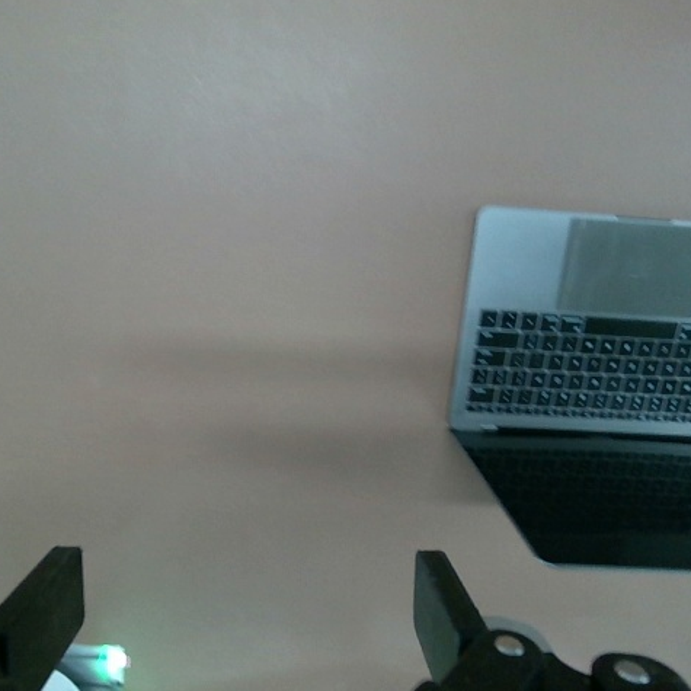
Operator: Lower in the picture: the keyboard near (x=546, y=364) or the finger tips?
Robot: the finger tips
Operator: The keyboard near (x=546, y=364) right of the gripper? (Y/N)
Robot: Y
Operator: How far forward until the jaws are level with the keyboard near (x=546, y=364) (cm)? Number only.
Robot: 36.8
